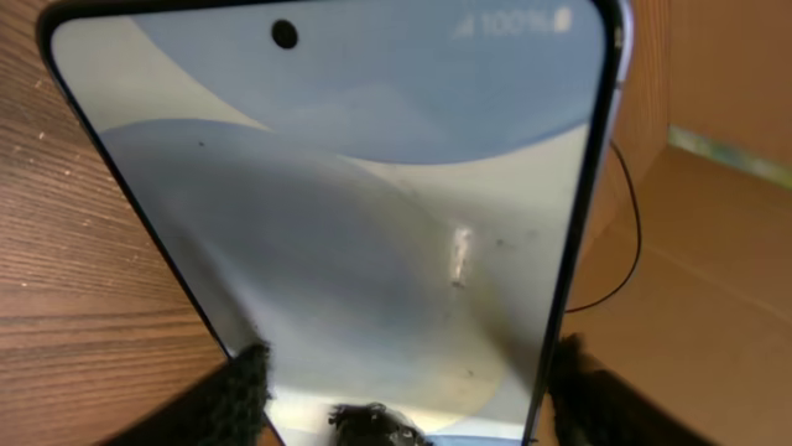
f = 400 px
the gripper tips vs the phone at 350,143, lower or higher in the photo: lower
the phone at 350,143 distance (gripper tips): 5.7 cm
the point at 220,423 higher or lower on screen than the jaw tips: lower
